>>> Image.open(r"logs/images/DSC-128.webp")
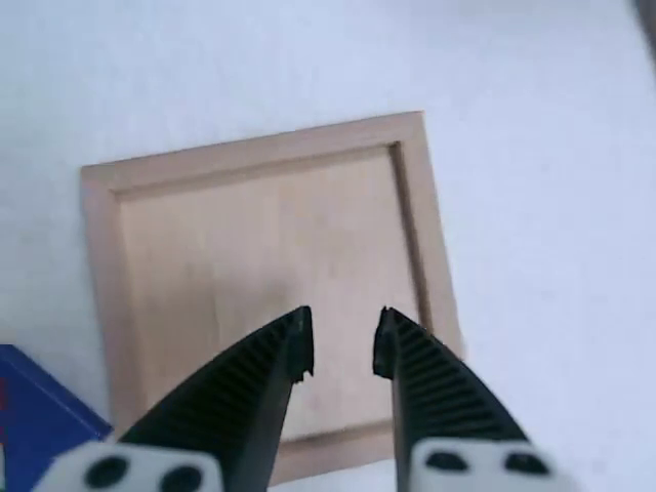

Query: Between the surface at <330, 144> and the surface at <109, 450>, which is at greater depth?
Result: the surface at <330, 144>
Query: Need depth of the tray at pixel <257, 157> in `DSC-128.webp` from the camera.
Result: about 7.4 inches
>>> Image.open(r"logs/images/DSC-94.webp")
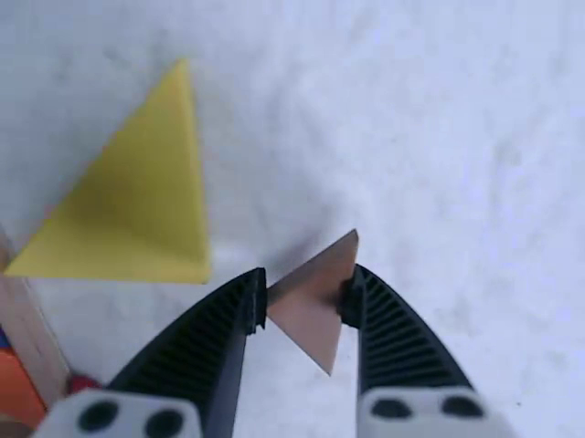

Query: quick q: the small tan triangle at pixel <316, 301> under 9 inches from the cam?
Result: yes
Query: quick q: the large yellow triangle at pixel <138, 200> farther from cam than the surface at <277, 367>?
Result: no
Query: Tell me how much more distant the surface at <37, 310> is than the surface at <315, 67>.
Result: about 1.8 inches
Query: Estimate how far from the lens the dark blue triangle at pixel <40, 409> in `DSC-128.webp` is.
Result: about 7.0 inches
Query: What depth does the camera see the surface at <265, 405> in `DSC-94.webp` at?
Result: about 6.9 inches
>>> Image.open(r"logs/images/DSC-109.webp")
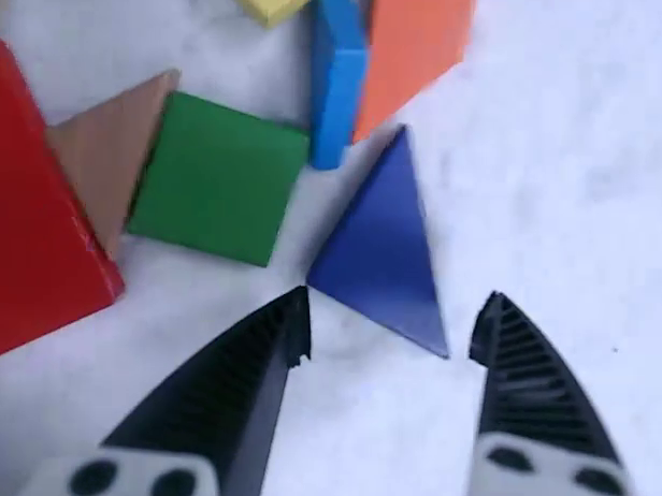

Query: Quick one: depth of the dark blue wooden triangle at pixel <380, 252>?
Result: about 5.2 inches
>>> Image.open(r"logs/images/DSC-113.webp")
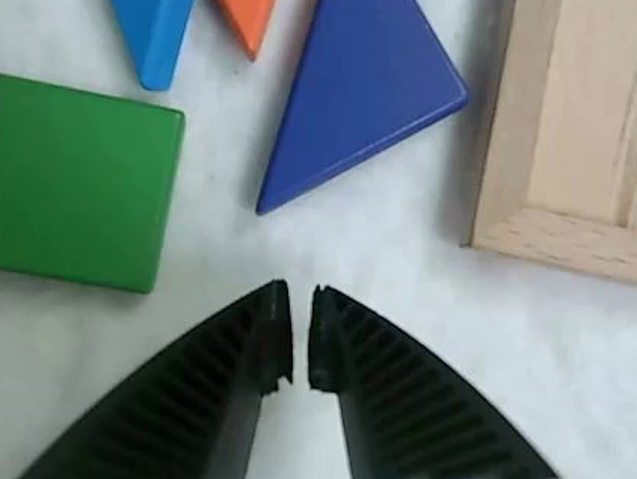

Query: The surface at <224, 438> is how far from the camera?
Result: about 4.0 inches
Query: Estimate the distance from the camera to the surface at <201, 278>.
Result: about 6.1 inches
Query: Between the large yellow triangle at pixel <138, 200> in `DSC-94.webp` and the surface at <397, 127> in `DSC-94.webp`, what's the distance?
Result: about 3.1 inches
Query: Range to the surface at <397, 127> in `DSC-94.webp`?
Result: about 4.5 inches
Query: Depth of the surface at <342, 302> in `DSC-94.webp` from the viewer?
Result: about 4.8 inches
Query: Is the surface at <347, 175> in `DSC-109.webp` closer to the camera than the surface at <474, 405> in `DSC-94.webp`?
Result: no
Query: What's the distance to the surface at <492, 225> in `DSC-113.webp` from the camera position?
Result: about 6.0 inches
